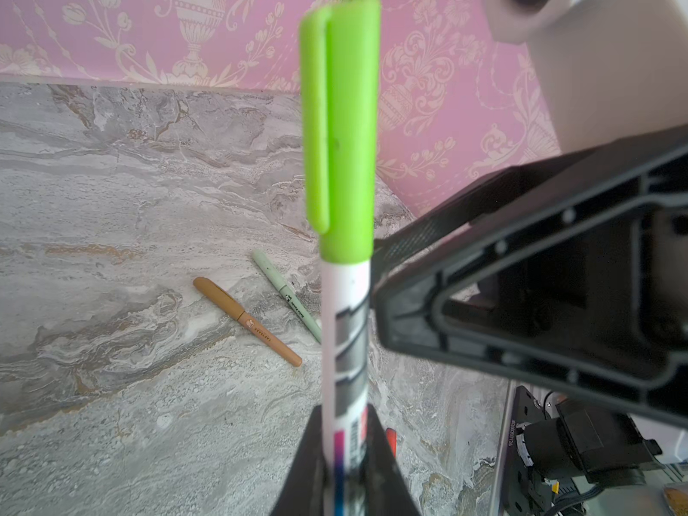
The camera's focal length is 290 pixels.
- the tan pen at <246, 321> minus the white pen at <345, 334> depth: 0.248 meters
- depth to the pale green pen at <286, 294>: 0.351 meters
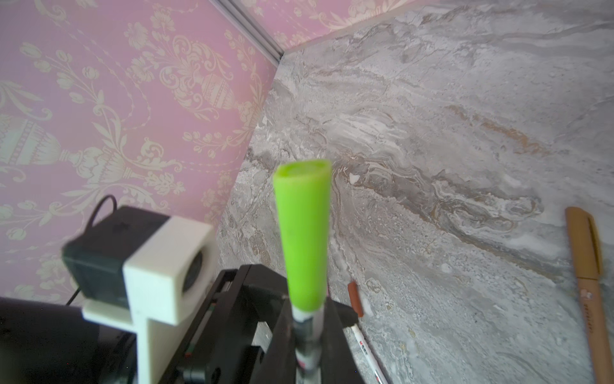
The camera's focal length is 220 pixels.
- the spot at <380, 363> minus the spot at <484, 357> depth: 0.055 meters
- depth to the spot at <406, 267>: 0.281 meters
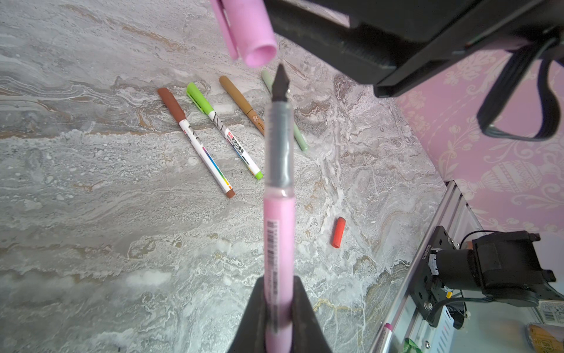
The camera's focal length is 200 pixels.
- the red cap at <338, 233> minus the table at <91, 244> depth: 0.124 meters
- depth to the spot at <83, 231>: 0.165 meters
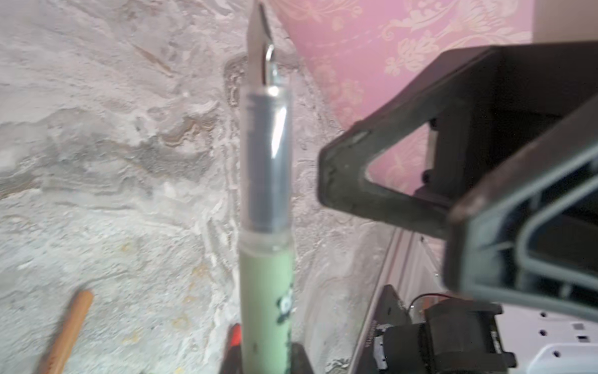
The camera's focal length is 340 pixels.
- the spot at <429, 367> minus the pale green pen at <266, 290> depth: 0.350 meters
- depth to the spot at <25, 114>: 0.235 meters
